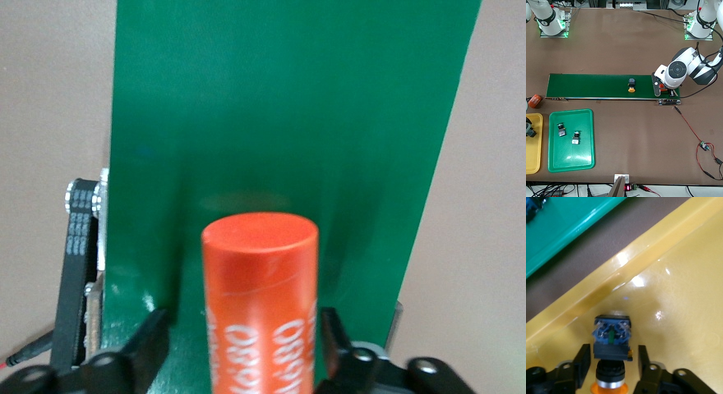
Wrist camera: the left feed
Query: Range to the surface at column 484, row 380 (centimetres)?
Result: That's 30 centimetres.
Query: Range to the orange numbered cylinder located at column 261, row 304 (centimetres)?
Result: That's 11 centimetres.
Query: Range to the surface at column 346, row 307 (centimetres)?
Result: That's 17 centimetres.
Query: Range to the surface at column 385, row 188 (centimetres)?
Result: That's 15 centimetres.
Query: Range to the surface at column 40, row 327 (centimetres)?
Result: That's 21 centimetres.
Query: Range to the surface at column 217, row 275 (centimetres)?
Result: That's 11 centimetres.
